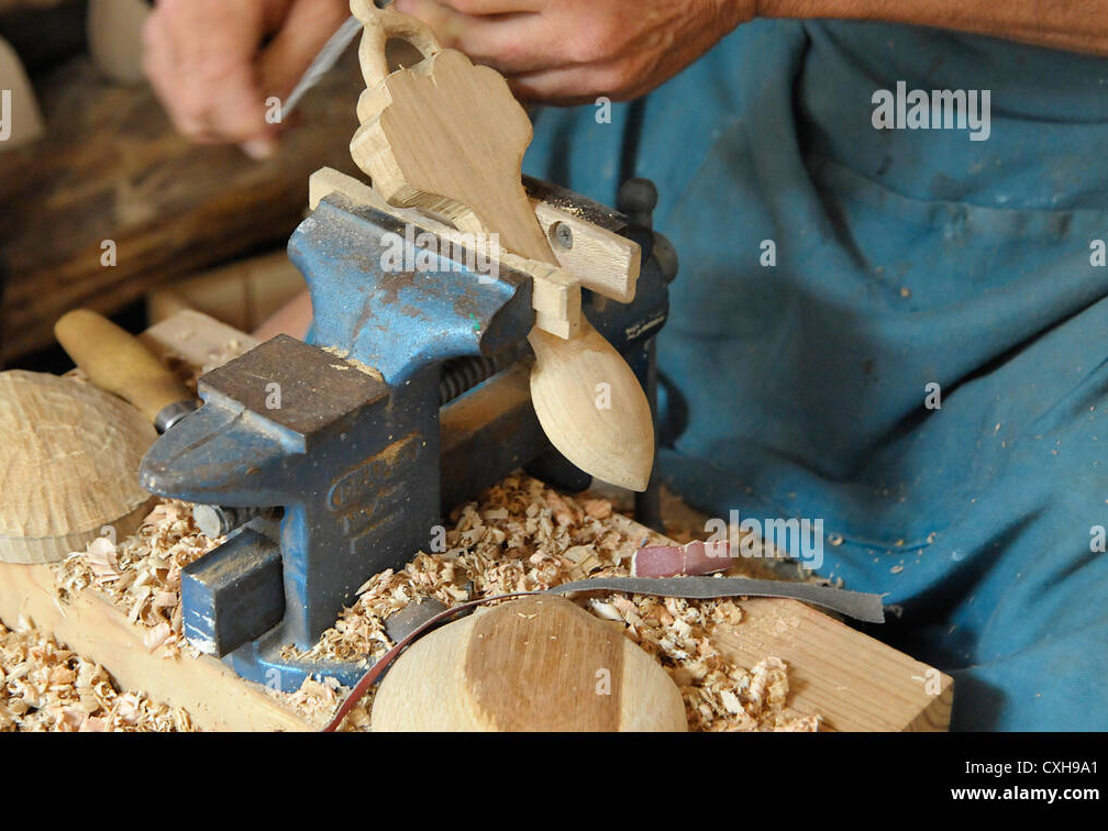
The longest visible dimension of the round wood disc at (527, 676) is 12 centimeters.
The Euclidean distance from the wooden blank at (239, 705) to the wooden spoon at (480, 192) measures 24 centimeters.
